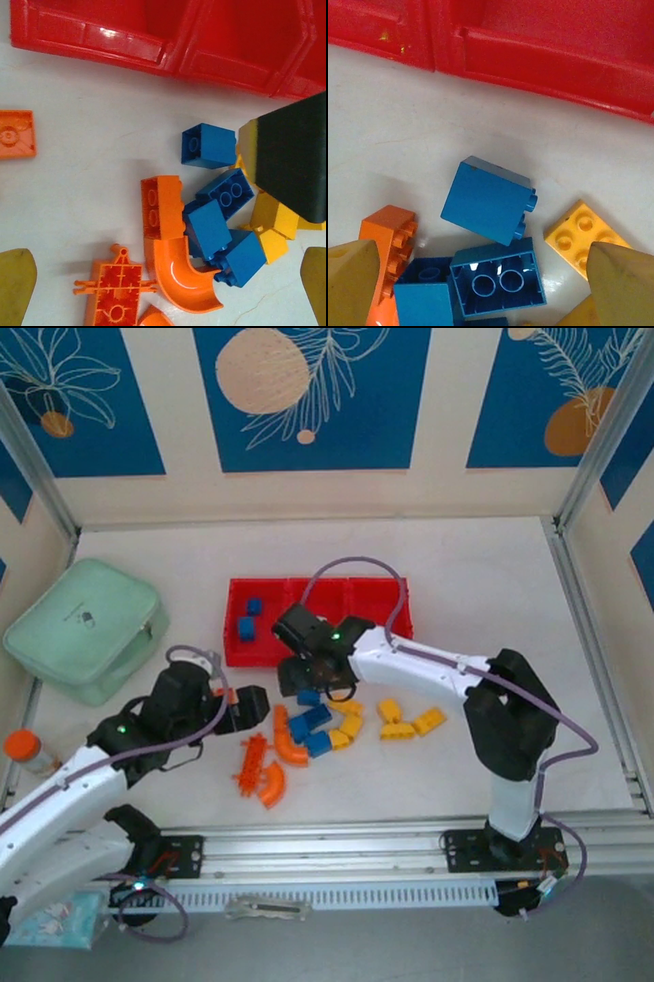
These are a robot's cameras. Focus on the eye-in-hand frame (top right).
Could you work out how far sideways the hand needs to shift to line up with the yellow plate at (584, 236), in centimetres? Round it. right 6 centimetres
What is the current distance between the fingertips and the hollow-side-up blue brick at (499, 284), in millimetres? 80 millimetres
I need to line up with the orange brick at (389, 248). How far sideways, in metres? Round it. left 0.05 metres
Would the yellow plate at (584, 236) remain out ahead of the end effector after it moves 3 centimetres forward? yep
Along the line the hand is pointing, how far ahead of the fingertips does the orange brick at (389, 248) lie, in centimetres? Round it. 4 centimetres
